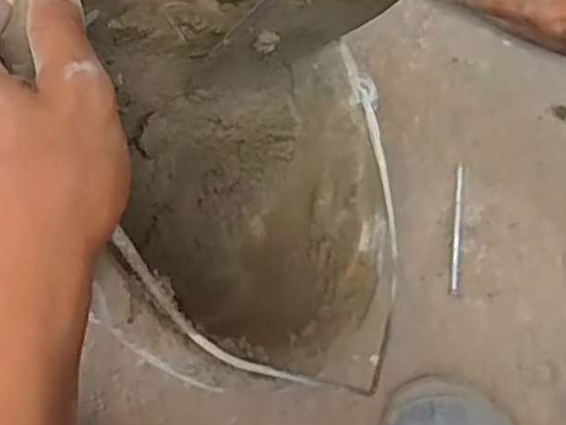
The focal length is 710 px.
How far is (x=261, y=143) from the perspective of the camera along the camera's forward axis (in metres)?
0.470

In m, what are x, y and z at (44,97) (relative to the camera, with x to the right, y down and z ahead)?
(-0.082, -0.039, 0.233)

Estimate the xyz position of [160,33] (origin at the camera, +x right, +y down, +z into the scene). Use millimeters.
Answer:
(-75, -109, 419)

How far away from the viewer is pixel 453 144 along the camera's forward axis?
54.6cm

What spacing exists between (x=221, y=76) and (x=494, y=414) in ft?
0.971

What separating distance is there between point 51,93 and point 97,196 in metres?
0.039

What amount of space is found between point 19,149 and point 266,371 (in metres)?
0.155

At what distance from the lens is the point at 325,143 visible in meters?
0.469

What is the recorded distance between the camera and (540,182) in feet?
1.814

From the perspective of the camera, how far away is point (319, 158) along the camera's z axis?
47.1cm

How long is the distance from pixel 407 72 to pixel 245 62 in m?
0.171

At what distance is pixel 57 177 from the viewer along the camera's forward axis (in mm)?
232

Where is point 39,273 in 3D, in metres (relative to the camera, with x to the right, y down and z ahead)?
(-0.080, 0.020, 0.230)

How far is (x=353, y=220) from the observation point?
1.469 feet

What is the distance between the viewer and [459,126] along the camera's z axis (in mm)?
546

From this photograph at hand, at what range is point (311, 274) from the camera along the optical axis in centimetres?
43.7
